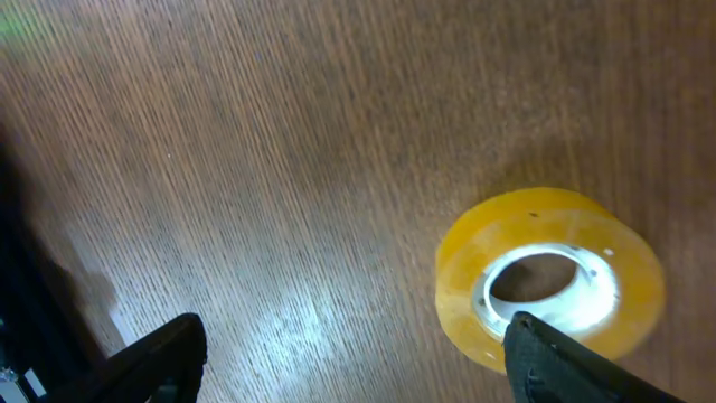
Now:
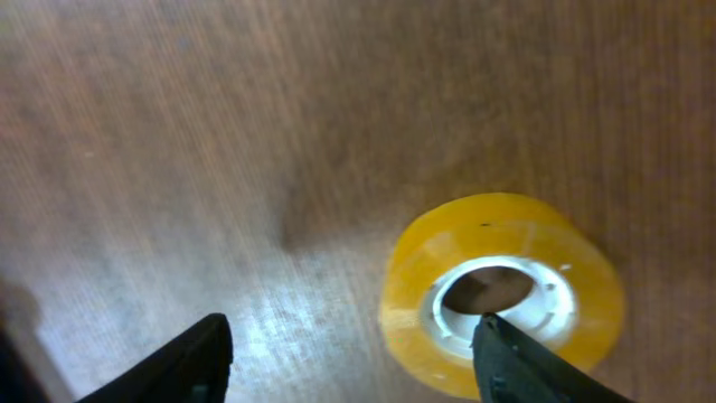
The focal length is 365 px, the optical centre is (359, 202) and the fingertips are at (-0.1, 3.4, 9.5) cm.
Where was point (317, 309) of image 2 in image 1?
[371, 298]
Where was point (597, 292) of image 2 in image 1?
[639, 276]
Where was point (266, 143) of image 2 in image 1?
[333, 146]
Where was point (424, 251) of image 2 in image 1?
[473, 242]
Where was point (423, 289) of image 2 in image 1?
[476, 276]
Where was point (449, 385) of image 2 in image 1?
[498, 364]
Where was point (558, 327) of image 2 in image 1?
[601, 308]
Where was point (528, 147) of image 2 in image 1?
[575, 149]
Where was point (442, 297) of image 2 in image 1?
[491, 284]
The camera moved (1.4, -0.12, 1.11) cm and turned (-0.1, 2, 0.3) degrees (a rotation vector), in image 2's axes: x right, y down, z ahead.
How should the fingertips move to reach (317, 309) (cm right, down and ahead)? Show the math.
In image 1: (371, 298)
Lens distortion: small
Corrected for the turn = (371, 298) rotated by (0.1, -2, -0.3) degrees = (359, 297)
Disparity in x = 359 - 317 = 42 px
Pixels from centre = 359 - 359 = 0 px
Depth = (focal length * move right - pixels from centre * move ahead) / disparity = (365 * 1.4 - 0 * 1.11) / 42 = (511 - 0) / 42 = 511 / 42 = 12.2 cm
Right of the camera = (x - centre x) * depth / focal length = (317 - 359) * 12.2 / 365 = -1.4 cm
Down from the camera = (y - centre y) * depth / focal length = (309 - 202) * 12.2 / 365 = 3.6 cm
From the fingertips = (right, down, depth) - fingertips = (-1.4, 3.6, 12.2) - (-0.1, 3.4, 9.5) = (-1.3, 0.2, 2.7) cm
Between the fingers? no
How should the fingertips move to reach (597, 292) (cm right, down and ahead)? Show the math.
In image 1: (639, 276)
Lens distortion: small, but the point shifts too little to triangulate reliably
Estimated depth: about 8.4 cm
Right of the camera = (x - centre x) * depth / focal length = (597 - 359) * 8.4 / 365 = 5.5 cm
Down from the camera = (y - centre y) * depth / focal length = (292 - 202) * 8.4 / 365 = 2.1 cm
From the fingertips = (right, down, depth) - fingertips = (5.5, 2.1, 8.4) - (-0.1, 3.4, 9.5) = (5.6, -1.3, -1.1) cm
Between the fingers? no
